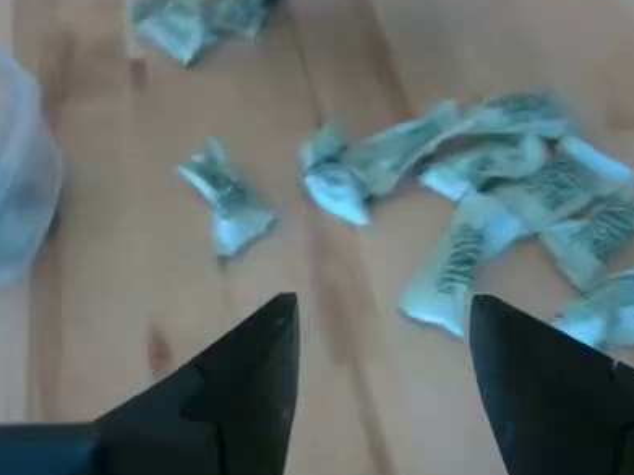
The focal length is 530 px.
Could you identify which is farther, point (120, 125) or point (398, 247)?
point (120, 125)

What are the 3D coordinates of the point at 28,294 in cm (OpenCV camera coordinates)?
(-11.2, 2.2, 20.9)

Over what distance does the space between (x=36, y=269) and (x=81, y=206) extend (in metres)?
0.03

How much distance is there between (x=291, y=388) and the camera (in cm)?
9.5

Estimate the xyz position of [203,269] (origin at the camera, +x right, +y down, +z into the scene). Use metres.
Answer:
(-0.045, 0.013, 0.212)

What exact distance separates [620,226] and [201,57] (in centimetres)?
21.0

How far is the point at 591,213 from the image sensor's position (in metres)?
0.21

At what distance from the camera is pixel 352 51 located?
26.7 centimetres

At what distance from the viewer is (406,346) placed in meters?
0.20

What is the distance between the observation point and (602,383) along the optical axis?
0.07 metres

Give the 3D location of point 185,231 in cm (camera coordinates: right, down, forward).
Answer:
(-5.4, -0.3, 22.0)

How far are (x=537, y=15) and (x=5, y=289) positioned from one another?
0.29 meters

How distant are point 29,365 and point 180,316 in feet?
0.18

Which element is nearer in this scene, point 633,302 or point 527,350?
point 527,350

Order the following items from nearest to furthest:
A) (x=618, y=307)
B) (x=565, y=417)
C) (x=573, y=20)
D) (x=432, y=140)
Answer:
1. (x=565, y=417)
2. (x=618, y=307)
3. (x=432, y=140)
4. (x=573, y=20)

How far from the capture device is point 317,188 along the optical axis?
0.22m

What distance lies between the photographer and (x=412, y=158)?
226mm

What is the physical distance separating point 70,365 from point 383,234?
129 millimetres

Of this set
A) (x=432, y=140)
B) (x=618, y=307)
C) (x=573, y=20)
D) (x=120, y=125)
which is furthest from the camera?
(x=573, y=20)

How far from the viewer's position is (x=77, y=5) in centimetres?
28.7

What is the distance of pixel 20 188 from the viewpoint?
219 millimetres

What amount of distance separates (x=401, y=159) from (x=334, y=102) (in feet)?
0.16
